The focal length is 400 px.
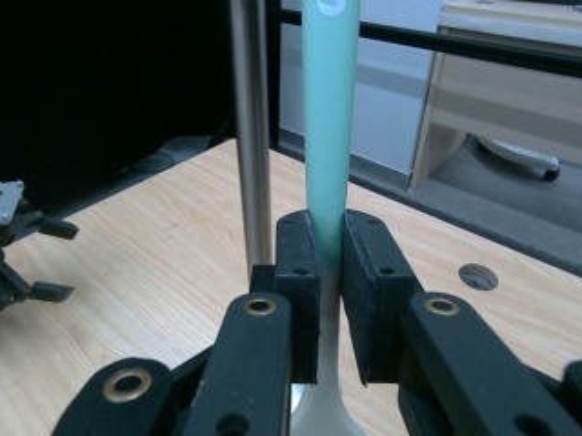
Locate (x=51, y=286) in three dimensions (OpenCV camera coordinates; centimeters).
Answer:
(-24.9, 7.1, 41.1)

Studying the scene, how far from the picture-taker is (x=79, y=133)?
153.6 cm

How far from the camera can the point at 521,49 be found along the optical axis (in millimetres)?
1039

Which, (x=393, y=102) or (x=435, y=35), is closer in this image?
(x=435, y=35)

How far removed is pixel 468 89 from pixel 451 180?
0.520 m

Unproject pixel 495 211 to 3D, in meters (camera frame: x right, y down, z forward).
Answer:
(0.874, -0.027, 1.679)

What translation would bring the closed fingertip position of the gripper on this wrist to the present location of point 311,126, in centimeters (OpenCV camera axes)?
(-0.5, -2.7, -2.5)

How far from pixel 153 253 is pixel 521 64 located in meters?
1.049

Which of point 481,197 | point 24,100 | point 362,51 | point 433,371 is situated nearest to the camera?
point 433,371

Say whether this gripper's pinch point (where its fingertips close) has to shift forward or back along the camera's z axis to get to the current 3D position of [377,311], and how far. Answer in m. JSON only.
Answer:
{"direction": "back", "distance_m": 0.036}

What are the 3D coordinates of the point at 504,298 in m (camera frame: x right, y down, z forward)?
(0.268, 0.102, 0.493)

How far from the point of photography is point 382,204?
0.657m

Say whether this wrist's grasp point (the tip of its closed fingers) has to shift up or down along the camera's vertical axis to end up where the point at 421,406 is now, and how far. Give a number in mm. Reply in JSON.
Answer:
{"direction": "down", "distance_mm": 27}

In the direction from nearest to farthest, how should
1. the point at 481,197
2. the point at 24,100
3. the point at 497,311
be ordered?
the point at 497,311 → the point at 24,100 → the point at 481,197

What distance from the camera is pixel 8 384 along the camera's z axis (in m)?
0.406

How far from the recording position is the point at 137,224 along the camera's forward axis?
24.28 inches

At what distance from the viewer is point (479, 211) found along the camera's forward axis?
1.679 meters

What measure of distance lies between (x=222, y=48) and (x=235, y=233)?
5.377ft

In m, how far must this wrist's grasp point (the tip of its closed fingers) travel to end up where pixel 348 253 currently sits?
0.019

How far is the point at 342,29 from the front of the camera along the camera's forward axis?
3.02 inches

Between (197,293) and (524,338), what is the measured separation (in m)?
0.391

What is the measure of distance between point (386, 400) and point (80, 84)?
5.095ft

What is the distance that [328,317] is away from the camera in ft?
0.400

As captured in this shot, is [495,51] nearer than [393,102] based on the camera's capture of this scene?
Yes

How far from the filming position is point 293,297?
0.248ft

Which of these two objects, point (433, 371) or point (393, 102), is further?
point (393, 102)

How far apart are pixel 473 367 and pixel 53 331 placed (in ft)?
1.687
